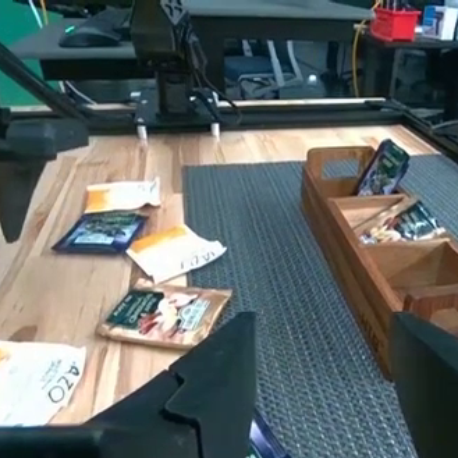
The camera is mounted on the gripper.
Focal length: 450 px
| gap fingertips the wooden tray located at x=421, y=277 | 249 mm |
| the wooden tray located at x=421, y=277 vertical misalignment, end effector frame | down by 82 mm |
